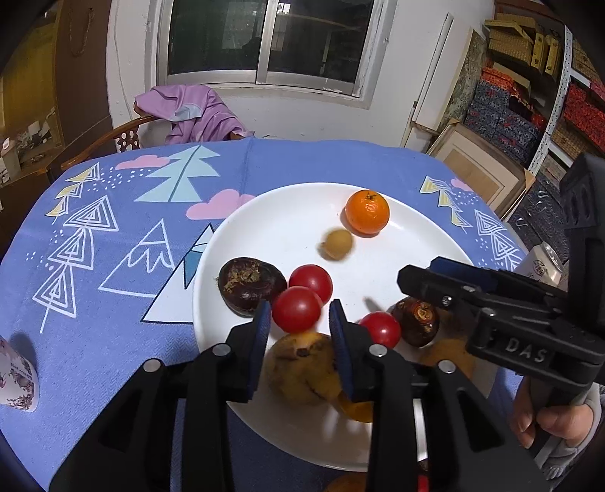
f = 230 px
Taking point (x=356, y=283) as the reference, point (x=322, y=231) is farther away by 3.3 centimeters.
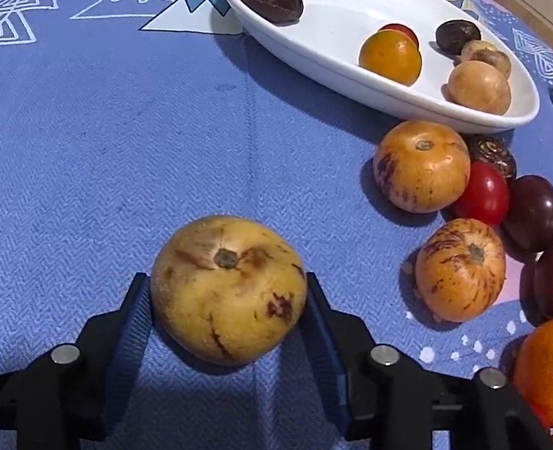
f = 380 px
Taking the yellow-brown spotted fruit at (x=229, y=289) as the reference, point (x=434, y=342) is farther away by 4.5 centimeters.
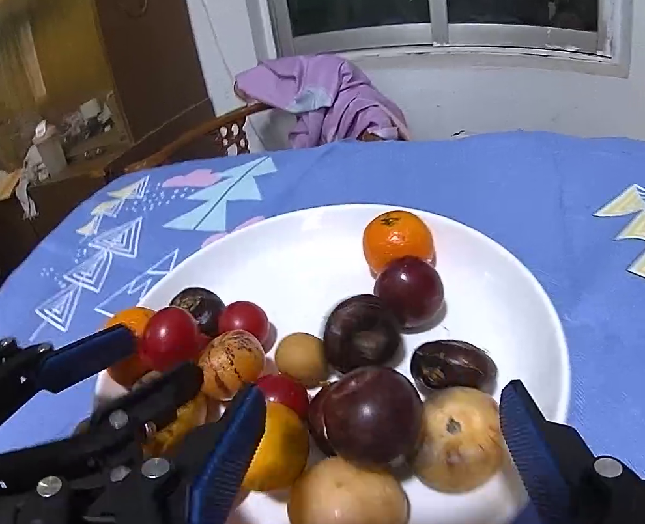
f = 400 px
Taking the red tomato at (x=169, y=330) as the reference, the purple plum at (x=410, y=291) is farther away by 3.0 centimeters.
